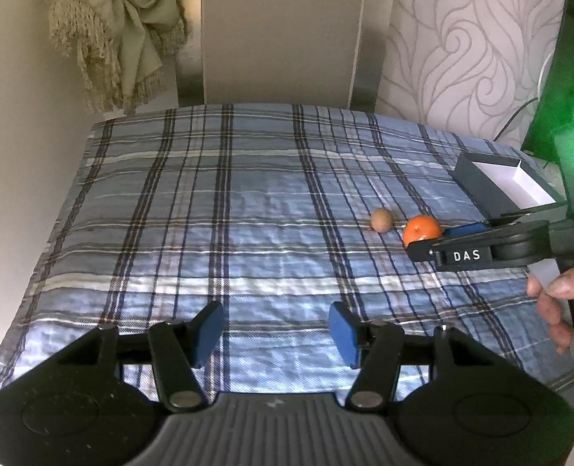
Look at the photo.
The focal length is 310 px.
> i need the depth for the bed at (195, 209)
30.8 centimeters.
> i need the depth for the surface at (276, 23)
45.7 centimeters.
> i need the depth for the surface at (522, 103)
60.1 centimeters.
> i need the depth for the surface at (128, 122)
40.9 centimeters.
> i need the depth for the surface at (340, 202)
33.6 centimeters.
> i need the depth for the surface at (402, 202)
34.6 centimeters.
